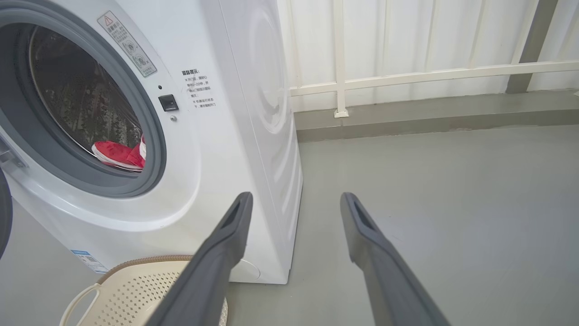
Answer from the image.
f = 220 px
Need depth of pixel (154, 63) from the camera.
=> about 26.5 centimetres
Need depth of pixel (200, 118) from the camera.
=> about 27.7 centimetres
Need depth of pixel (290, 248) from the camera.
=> about 53.0 centimetres
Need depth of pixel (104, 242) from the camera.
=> about 48.5 centimetres
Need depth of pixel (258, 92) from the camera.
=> about 35.7 centimetres
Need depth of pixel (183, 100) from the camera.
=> about 28.4 centimetres
